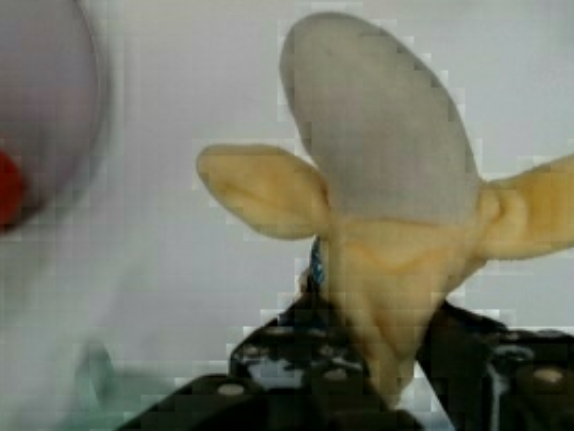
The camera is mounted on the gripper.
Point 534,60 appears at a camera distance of 19 inches.
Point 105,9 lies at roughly 18 inches from the camera.
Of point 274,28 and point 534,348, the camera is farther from point 274,28.
